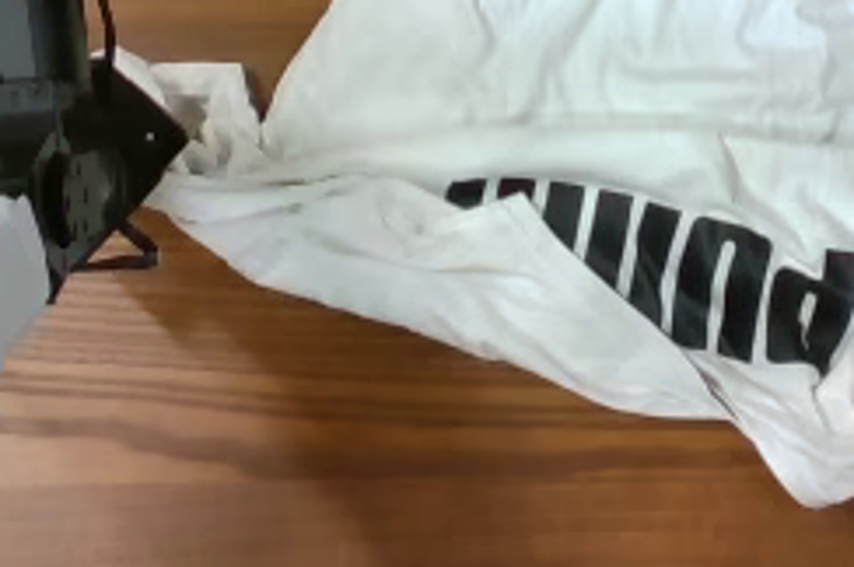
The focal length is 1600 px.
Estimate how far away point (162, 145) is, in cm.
80.8
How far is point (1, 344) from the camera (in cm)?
58.5
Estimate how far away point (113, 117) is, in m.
0.805
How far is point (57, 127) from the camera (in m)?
0.680
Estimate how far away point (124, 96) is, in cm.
80.5
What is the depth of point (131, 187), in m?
0.807
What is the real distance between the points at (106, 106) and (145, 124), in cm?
2.1
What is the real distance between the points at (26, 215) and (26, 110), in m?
0.088
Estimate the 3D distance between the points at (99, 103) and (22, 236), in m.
0.213
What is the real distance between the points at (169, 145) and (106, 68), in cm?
5.0
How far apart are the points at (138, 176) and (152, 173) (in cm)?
0.7
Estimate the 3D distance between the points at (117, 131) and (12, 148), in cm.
17.3
